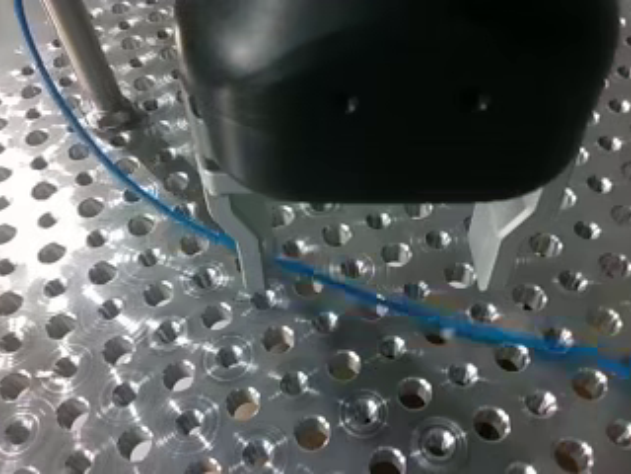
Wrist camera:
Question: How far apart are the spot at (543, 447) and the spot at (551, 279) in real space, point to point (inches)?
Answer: 2.0

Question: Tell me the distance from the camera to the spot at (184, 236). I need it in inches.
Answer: 7.6

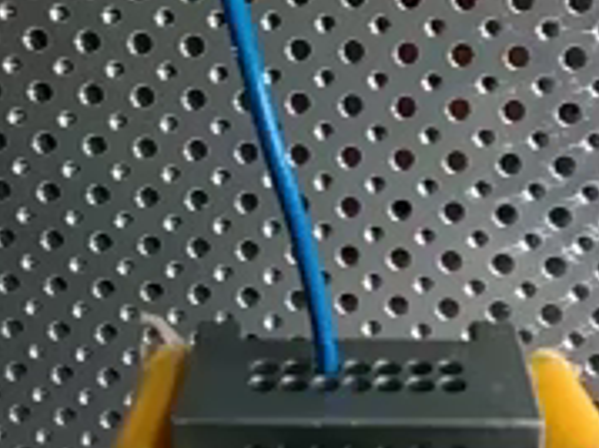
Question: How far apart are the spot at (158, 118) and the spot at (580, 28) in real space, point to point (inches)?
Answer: 6.3

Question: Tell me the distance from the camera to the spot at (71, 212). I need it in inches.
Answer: 16.1

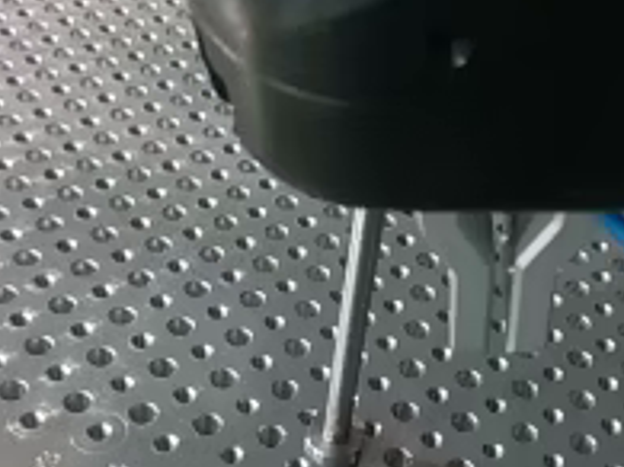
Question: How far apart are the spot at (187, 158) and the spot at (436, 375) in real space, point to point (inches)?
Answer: 5.9

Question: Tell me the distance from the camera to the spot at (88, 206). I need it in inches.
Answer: 15.2

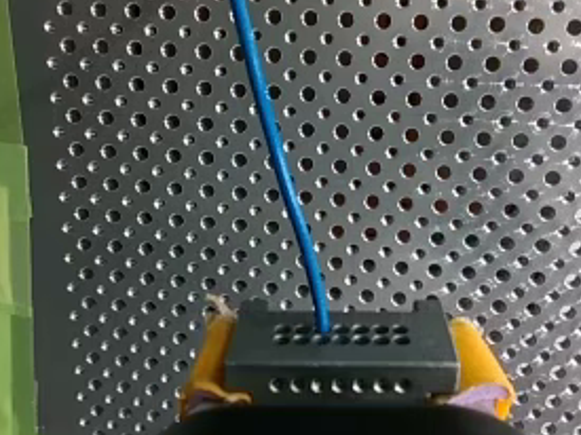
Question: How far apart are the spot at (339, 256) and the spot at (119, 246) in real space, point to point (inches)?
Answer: 5.6

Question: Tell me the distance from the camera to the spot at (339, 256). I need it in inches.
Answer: 15.2

